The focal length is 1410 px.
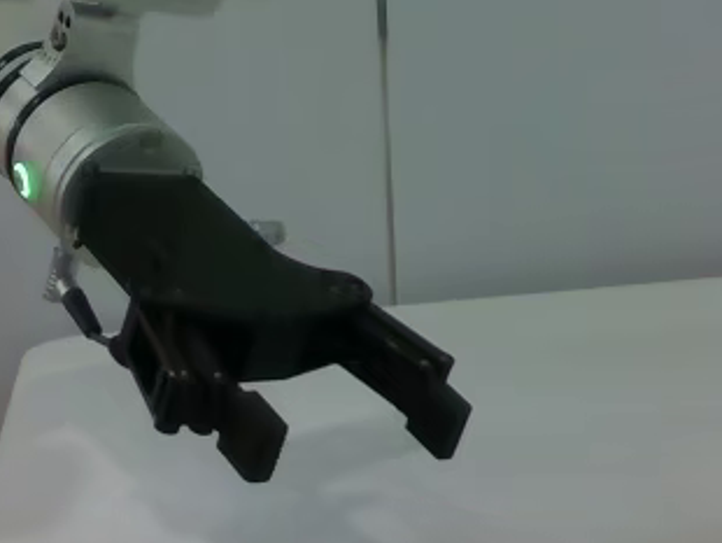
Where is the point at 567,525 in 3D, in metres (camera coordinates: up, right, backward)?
(-0.098, 0.080, -0.554)

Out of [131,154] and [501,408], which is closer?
[131,154]

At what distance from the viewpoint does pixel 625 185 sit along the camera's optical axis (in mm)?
872

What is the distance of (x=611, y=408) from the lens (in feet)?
2.192

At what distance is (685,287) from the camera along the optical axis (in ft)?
2.803

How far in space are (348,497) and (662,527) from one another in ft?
0.409

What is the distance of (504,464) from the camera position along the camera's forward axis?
1.996 ft

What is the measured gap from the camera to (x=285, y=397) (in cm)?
68.8

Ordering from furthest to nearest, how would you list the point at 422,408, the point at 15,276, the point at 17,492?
the point at 15,276
the point at 17,492
the point at 422,408

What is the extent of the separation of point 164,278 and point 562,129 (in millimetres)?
469

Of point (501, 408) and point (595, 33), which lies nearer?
point (501, 408)

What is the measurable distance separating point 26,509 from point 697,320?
0.395 metres

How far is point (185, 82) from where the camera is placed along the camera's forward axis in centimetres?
79.4

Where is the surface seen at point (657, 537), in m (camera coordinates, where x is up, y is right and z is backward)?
(-0.100, 0.113, -0.545)

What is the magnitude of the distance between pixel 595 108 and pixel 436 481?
1.107 feet

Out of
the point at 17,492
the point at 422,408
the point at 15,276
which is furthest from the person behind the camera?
the point at 15,276

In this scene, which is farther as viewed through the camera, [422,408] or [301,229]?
[301,229]

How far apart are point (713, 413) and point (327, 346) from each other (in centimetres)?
27.9

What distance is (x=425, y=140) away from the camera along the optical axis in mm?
833

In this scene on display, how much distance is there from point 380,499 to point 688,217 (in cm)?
38.9

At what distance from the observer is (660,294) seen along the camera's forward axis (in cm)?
83.8

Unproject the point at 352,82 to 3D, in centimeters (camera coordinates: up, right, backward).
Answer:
(11.0, -0.5, -81.3)

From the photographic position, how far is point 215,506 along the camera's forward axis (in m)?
0.573
